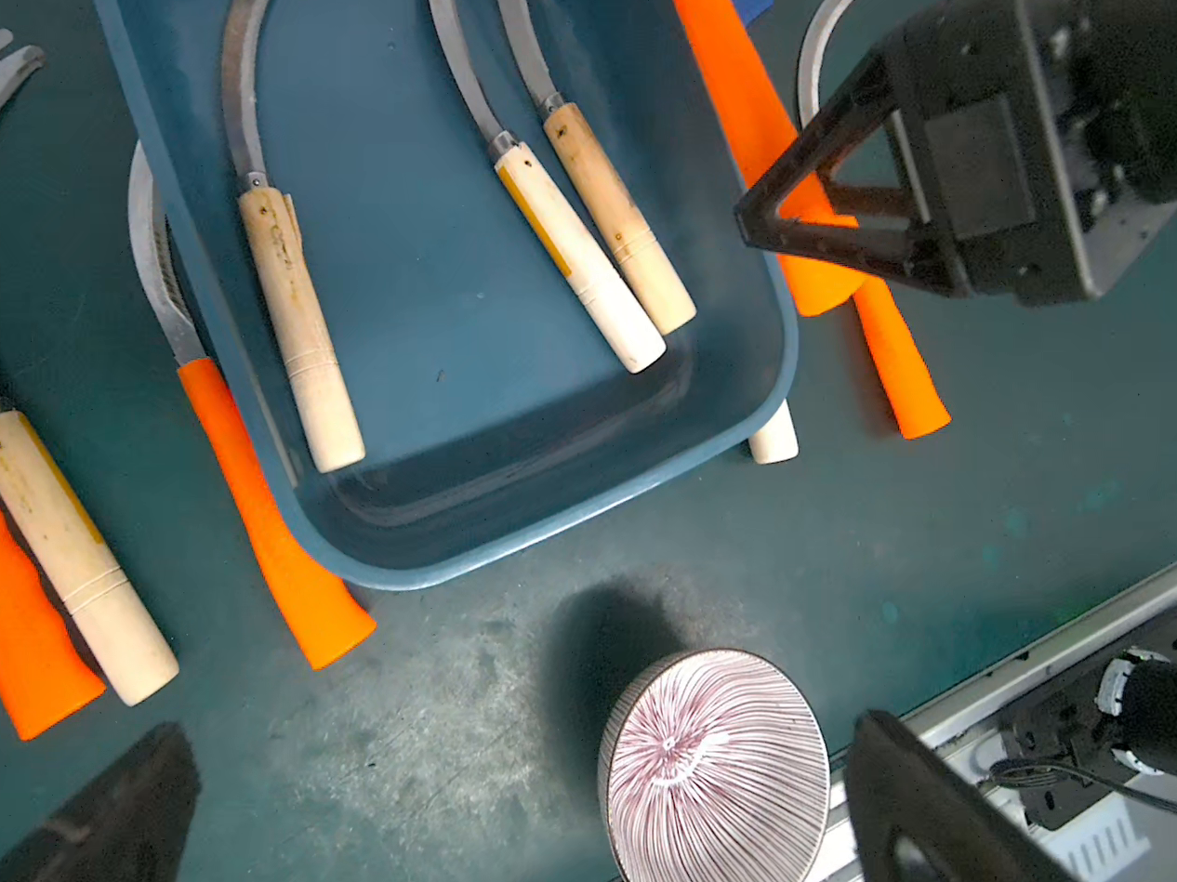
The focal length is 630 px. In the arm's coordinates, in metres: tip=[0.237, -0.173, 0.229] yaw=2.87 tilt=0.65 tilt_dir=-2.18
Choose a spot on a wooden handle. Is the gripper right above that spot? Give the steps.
Wooden handle: pixel (268, 211)
Where the gripper would land: (390, 597)
Offset right in the image: about -0.062 m
Offset up in the image: about 0.170 m
Image right, in the arm's axes = (cos(yaw), sin(yaw)) = (cos(2.87), sin(2.87)) = (-0.963, 0.268)
Image up, in the arm's axes = (-sin(yaw), cos(yaw)) = (-0.268, -0.963)
Move = offset right * image right + offset up * image up = -0.062 * (-0.963, 0.268) + 0.170 * (-0.268, -0.963) = (0.014, -0.180) m
Target = tip + move = (0.237, -0.173) + (0.014, -0.180) = (0.251, -0.353) m
Distance to move = sqrt(0.014^2 + (-0.180)^2) = 0.181 m
Lined up (within 0.02 m)? 0.181 >= 0.02, so no
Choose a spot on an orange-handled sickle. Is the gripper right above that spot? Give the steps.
Orange-handled sickle: pixel (330, 622)
Where the gripper would land: (390, 597)
Offset right in the image: about -0.028 m
Offset up in the image: about -0.008 m
Image right, in the arm's axes = (cos(yaw), sin(yaw)) = (cos(2.87), sin(2.87)) = (-0.963, 0.268)
Image up, in the arm's axes = (-sin(yaw), cos(yaw)) = (-0.268, -0.963)
Move = offset right * image right + offset up * image up = -0.028 * (-0.963, 0.268) + (-0.008) * (-0.268, -0.963) = (0.029, 0.000) m
Target = tip + move = (0.237, -0.173) + (0.029, 0.000) = (0.266, -0.173) m
Distance to move = sqrt(0.029^2 + 0.000^2) = 0.029 m
Lined up (within 0.02 m)? 0.029 >= 0.02, so no
